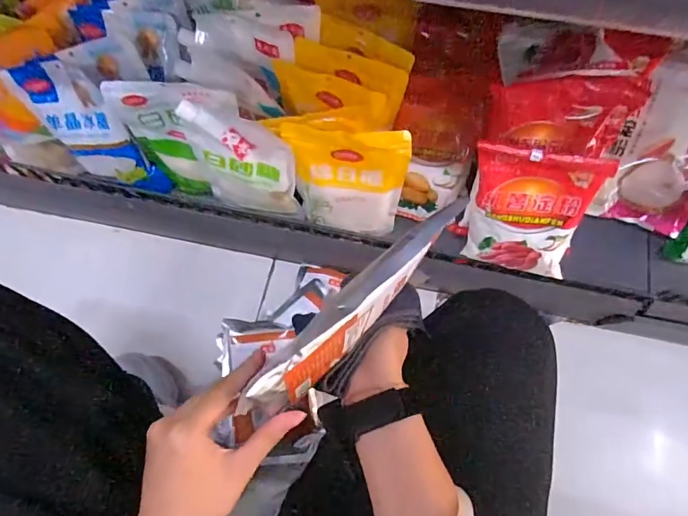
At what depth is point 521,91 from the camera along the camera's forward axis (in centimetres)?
50.6

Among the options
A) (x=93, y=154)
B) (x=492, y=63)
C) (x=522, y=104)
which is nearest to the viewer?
(x=522, y=104)

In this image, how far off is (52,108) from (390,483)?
24.58 inches

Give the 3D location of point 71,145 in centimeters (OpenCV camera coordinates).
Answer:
(-38.7, -16.0, 64.2)

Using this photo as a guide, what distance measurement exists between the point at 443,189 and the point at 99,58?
1.558 ft

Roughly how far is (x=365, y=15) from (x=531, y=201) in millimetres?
333

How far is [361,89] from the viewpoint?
0.511 meters

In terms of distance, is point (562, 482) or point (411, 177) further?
point (562, 482)

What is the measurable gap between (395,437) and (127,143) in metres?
0.525

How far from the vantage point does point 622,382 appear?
0.815 metres

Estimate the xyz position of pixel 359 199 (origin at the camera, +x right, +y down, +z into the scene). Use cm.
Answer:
(2.0, -7.5, 57.4)

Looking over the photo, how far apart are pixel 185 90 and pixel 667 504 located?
93.4cm

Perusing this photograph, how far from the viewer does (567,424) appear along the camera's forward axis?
34.06 inches

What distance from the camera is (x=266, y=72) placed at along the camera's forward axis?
0.586 metres

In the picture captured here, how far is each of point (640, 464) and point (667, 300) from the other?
326 millimetres

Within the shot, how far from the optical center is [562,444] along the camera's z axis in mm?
862

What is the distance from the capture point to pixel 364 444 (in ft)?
1.132

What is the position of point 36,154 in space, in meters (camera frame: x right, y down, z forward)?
(-0.451, -0.152, 0.663)

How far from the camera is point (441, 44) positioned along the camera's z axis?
58.4cm

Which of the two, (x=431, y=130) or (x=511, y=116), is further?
(x=431, y=130)

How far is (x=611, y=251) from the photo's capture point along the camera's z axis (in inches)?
26.28

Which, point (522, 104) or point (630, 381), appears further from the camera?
point (630, 381)

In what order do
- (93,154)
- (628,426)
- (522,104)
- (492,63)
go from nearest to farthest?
1. (522,104)
2. (492,63)
3. (93,154)
4. (628,426)
